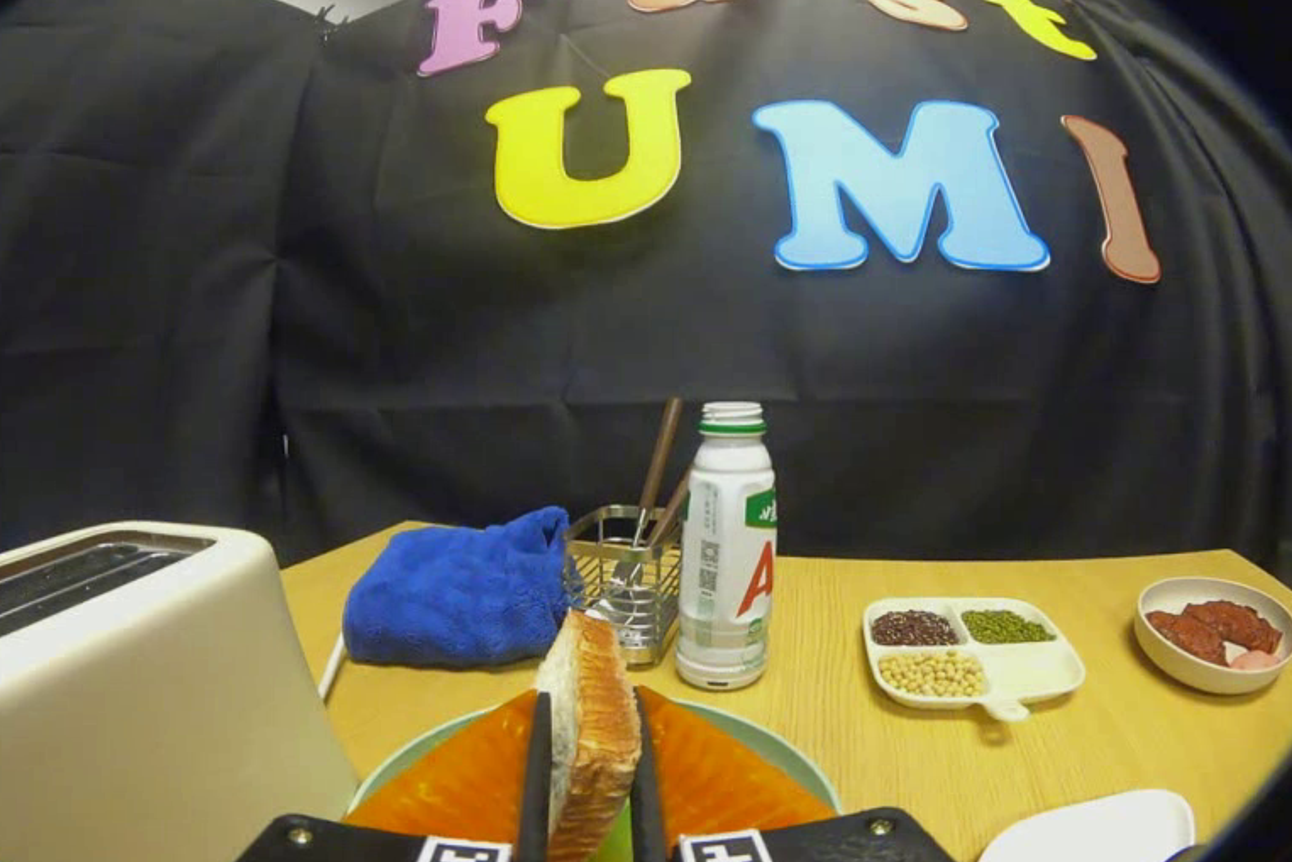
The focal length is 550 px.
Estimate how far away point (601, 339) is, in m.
0.68
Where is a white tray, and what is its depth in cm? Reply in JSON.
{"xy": [1033, 671], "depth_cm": 25.0}
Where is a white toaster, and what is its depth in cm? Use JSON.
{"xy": [168, 756], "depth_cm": 9.7}
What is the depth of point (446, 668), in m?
0.36
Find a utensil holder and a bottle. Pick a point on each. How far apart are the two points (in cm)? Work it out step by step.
Utensil holder: at (618, 578), depth ~ 39.0 cm
Bottle: at (725, 586), depth ~ 31.0 cm
Difference across the image ~ 5.9 cm
Depth difference = 39.0 - 31.0 = 8.0 cm
Straight-line distance = sqrt(difference across the image**2 + depth difference**2) = sqrt(5.9**2 + 8.0**2) = 9.9 cm
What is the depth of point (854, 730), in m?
0.26
